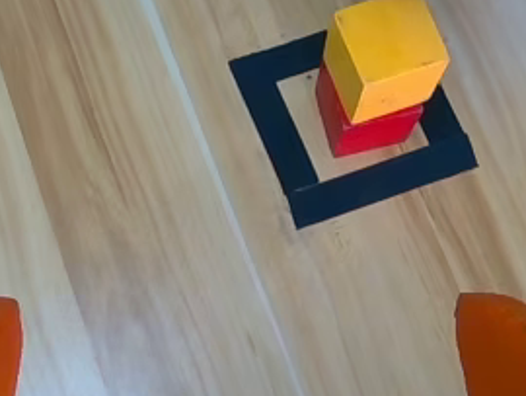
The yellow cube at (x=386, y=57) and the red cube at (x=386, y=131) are 2.4 inches apart.
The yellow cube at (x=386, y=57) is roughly 2.0 inches across.
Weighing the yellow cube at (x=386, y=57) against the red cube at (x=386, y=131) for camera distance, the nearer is the yellow cube.
